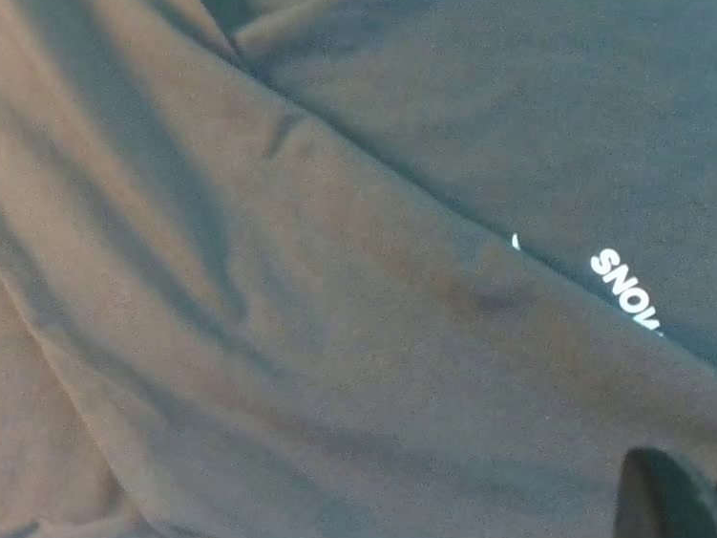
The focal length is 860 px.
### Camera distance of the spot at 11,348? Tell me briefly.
Looking through the camera, the spot at 11,348 is about 333 mm away.

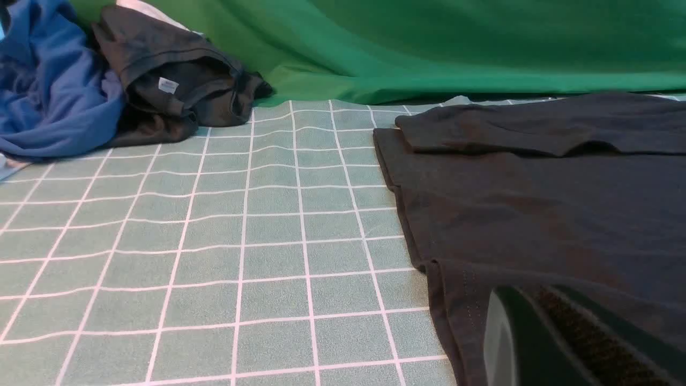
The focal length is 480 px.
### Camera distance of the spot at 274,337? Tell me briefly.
Looking through the camera, the spot at 274,337 is about 304 mm away.

